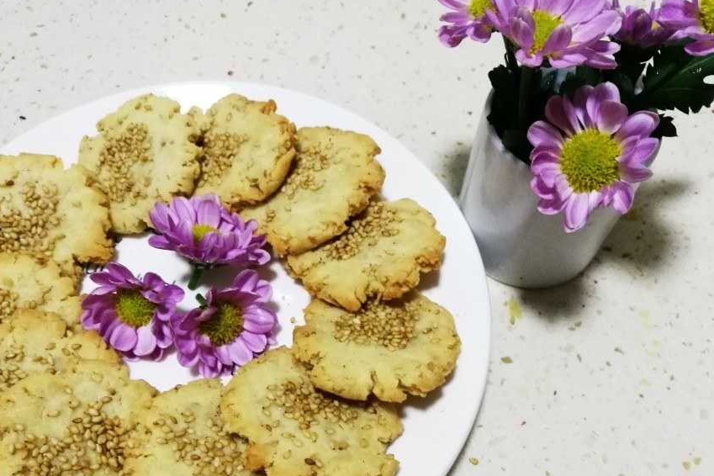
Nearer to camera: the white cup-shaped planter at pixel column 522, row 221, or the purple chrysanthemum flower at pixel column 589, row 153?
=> The purple chrysanthemum flower
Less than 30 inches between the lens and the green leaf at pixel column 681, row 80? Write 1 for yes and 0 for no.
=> 1
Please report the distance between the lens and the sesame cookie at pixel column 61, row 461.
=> 12.0 inches
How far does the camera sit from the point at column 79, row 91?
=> 17.1 inches
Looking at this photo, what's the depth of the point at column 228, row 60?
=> 17.6 inches
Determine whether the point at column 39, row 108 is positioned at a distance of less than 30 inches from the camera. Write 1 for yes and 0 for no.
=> 1
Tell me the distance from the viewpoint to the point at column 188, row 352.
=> 12.9 inches
